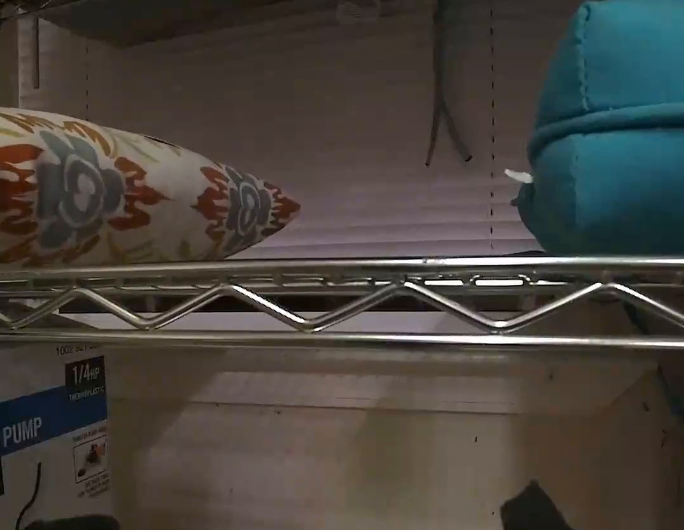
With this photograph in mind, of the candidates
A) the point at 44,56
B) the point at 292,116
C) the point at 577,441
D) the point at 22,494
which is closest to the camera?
the point at 22,494

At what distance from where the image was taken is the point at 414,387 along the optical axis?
0.72 m

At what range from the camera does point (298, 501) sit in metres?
0.75

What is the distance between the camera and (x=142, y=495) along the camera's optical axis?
813mm

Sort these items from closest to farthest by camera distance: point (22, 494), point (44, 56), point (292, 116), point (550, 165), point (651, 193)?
point (651, 193), point (550, 165), point (22, 494), point (292, 116), point (44, 56)

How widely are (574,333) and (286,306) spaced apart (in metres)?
0.09

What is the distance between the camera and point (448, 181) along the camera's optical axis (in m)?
0.77

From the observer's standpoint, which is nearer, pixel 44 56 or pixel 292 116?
pixel 292 116

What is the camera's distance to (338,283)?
20.6cm

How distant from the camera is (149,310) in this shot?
222 mm

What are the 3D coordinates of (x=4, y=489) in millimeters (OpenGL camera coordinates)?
(-250, -161, -417)

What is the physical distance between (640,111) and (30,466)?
0.46m

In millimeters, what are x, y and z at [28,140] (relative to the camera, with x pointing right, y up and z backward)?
(-152, 64, -296)

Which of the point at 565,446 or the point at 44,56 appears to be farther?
the point at 44,56

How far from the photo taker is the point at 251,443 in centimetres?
77.0

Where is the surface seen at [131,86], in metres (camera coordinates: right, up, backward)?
(-0.299, 0.263, -0.895)

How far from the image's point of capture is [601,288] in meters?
0.18

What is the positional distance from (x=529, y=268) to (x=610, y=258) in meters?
0.02

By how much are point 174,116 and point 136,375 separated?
0.36 meters

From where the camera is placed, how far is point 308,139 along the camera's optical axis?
821 millimetres

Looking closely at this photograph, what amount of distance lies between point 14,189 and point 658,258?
0.27 metres

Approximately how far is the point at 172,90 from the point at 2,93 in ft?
0.74

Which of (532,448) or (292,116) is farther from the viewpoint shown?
(292,116)
